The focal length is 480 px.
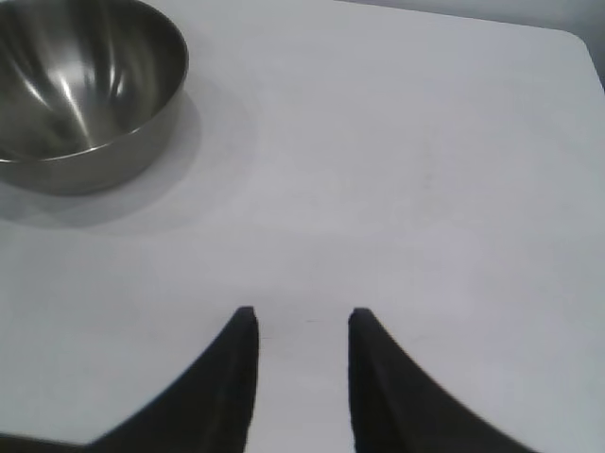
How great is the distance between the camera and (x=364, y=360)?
0.320ft

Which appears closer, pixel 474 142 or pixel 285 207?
pixel 285 207

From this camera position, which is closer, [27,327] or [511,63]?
[27,327]

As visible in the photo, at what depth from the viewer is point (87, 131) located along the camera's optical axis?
0.445 meters

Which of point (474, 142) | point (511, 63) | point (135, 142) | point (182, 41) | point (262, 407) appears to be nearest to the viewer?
point (262, 407)

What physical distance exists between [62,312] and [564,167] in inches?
17.56

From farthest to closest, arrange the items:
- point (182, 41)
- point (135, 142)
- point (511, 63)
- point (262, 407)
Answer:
point (511, 63) → point (182, 41) → point (135, 142) → point (262, 407)

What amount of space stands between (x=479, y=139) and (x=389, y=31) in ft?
0.641

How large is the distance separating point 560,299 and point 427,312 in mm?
105

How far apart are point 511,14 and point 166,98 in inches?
18.64

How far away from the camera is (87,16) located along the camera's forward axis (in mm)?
448

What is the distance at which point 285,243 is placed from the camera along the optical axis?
0.390 m

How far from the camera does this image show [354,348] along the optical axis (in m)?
0.107

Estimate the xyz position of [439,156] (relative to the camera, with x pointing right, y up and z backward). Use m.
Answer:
(0.126, 0.057, -0.461)

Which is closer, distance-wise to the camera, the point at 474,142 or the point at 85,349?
the point at 85,349

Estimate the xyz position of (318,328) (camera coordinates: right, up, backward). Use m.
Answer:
(0.009, -0.081, -0.346)

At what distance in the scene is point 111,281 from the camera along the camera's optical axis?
0.360m

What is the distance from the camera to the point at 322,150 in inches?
17.99

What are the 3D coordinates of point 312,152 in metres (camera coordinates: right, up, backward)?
(0.006, 0.060, -0.454)

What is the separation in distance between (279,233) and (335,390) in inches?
5.18

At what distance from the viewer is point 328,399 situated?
31.7 cm

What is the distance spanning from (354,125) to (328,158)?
54mm

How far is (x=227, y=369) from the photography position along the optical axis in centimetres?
8.9
